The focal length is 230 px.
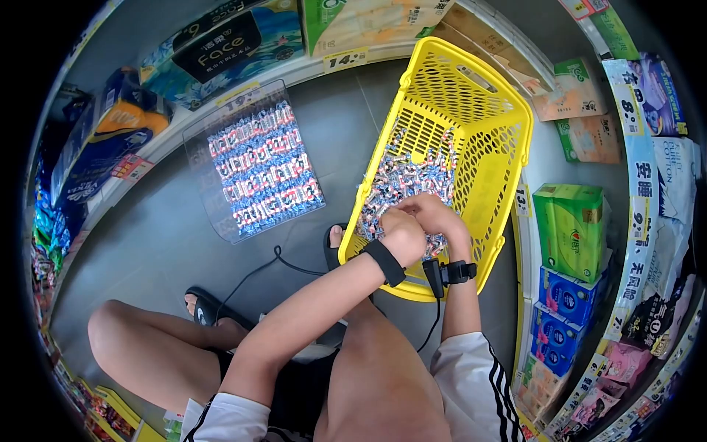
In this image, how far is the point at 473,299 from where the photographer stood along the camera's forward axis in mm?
340

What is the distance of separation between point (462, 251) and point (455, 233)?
3.1 cm

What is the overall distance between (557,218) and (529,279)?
0.24 metres

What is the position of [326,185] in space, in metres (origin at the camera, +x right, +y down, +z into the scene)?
(-0.101, -0.114, 0.567)

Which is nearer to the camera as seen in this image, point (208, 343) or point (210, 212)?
point (208, 343)

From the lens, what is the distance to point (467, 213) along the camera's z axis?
50.9 centimetres

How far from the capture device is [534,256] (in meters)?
0.58

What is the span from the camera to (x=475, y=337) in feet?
1.03

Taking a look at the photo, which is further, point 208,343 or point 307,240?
point 307,240

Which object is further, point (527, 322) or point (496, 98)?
point (527, 322)

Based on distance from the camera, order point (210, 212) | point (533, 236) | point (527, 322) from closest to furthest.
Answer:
point (210, 212), point (533, 236), point (527, 322)

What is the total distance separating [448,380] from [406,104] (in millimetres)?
624

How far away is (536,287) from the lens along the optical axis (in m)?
0.61

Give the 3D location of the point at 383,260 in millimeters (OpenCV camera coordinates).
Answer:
(21, 38, 284)

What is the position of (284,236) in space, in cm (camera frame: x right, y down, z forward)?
(-21.6, 1.8, 57.2)

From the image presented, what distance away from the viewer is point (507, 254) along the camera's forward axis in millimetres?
704

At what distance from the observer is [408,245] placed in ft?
0.98

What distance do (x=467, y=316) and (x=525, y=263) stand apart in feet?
1.45

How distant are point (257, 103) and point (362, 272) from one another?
0.47m

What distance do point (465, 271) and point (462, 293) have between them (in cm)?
4.1

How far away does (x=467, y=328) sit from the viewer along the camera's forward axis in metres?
0.33

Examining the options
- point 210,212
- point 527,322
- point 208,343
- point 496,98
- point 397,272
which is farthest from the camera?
point 527,322

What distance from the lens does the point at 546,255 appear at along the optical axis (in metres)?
0.56
